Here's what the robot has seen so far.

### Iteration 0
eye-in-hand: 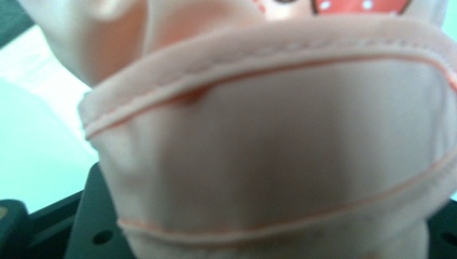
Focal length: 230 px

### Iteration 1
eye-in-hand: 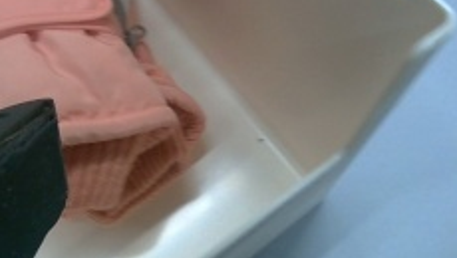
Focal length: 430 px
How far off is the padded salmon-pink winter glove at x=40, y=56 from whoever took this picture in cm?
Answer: about 15.9 centimeters
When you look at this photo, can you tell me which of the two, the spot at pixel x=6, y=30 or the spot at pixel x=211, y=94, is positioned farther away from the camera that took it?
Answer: the spot at pixel x=211, y=94
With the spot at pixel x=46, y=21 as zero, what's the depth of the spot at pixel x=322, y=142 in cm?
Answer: about 4.7 centimeters
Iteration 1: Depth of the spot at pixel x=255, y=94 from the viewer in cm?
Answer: about 24.1 centimeters
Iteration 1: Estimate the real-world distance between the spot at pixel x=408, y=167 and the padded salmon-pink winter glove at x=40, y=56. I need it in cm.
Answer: about 19.1 centimeters
